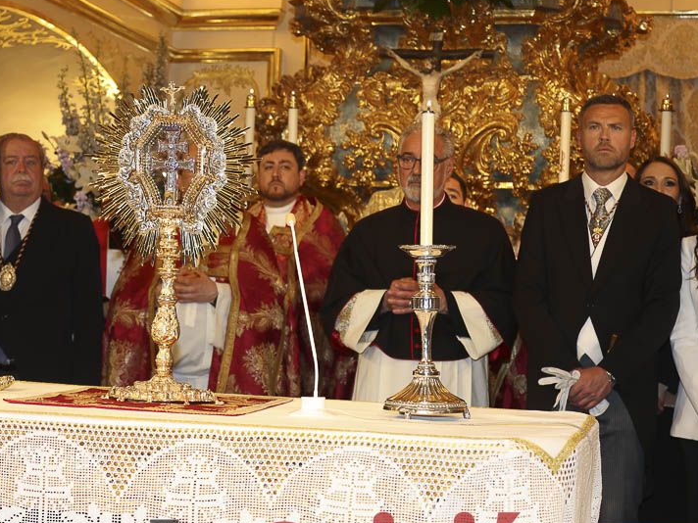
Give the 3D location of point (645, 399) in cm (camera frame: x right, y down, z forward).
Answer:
(96, 44, 441)

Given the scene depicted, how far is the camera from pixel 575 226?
14.9ft

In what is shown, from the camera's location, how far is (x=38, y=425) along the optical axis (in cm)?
303

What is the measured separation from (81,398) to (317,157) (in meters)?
4.44

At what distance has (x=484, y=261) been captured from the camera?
4.77 m

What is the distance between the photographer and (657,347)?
4.36 meters

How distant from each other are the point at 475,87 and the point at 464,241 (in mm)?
2836

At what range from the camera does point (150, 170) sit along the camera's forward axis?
11.4 feet

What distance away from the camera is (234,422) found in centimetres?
301

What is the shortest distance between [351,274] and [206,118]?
1499mm

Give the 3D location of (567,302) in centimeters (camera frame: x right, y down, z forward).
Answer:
(72, 13, 446)

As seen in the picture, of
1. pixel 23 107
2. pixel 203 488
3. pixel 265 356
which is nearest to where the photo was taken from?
pixel 203 488

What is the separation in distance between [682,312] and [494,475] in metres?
1.91

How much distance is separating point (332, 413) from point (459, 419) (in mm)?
303

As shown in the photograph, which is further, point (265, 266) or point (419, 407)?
point (265, 266)

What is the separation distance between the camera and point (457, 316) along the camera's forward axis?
14.9 feet

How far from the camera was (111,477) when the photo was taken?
3.00 m

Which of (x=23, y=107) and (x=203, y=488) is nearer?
(x=203, y=488)

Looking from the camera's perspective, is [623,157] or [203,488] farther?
[623,157]

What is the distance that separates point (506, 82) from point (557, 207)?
2948mm

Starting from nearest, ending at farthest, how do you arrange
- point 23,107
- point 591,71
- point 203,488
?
point 203,488 < point 591,71 < point 23,107

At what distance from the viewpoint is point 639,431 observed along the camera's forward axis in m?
4.39

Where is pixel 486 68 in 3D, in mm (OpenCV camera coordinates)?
(771, -1086, 7509)
